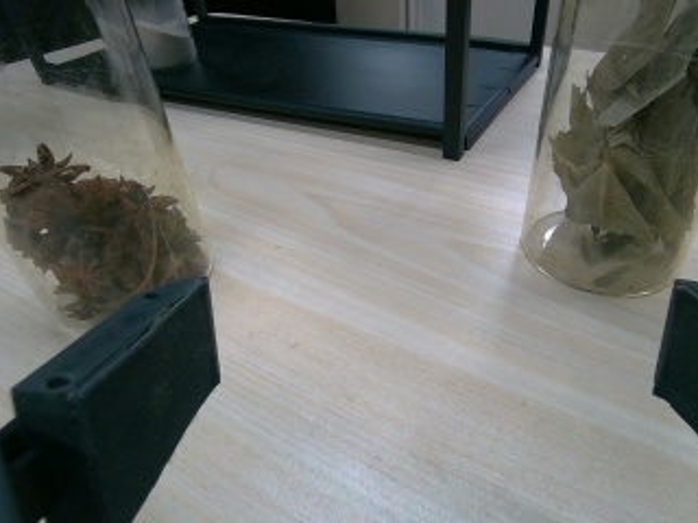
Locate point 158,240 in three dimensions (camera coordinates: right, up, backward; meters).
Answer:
(-0.067, 0.007, -0.174)

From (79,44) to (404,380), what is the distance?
137mm

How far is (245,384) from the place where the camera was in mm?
161

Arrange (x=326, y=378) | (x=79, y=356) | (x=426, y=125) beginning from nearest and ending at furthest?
1. (x=79, y=356)
2. (x=326, y=378)
3. (x=426, y=125)

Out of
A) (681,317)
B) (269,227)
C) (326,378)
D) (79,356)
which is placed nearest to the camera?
(79,356)

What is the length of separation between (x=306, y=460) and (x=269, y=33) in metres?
0.48

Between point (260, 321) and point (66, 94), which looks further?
point (260, 321)

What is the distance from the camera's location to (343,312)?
184mm

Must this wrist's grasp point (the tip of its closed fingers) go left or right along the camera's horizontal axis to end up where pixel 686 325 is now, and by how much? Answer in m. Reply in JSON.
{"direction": "right", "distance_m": 0.043}

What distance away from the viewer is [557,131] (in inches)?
6.38

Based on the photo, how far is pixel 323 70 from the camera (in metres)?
0.40

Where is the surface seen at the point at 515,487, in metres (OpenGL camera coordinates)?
(0.045, -0.061, -0.125)

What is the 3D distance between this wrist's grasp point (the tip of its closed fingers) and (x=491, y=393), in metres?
0.06

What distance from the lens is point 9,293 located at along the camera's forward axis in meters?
0.21

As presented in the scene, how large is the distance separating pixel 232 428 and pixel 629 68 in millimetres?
162

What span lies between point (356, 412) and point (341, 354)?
0.03 metres

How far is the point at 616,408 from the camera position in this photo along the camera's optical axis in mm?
139

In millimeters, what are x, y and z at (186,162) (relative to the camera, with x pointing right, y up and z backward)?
(-98, 61, -298)

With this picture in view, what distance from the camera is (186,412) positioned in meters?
0.08

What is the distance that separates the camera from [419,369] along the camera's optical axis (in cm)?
15.9

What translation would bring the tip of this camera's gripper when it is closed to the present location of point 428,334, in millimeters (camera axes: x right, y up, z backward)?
(11, -20, -60)

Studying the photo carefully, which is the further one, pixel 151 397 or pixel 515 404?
pixel 515 404

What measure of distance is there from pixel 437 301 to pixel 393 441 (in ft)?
0.20

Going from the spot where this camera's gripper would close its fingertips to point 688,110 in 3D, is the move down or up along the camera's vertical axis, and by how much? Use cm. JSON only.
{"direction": "up", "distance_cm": 5.2}

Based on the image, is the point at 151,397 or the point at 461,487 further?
the point at 461,487

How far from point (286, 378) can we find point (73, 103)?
10.4 cm

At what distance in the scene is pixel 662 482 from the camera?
12.1 cm
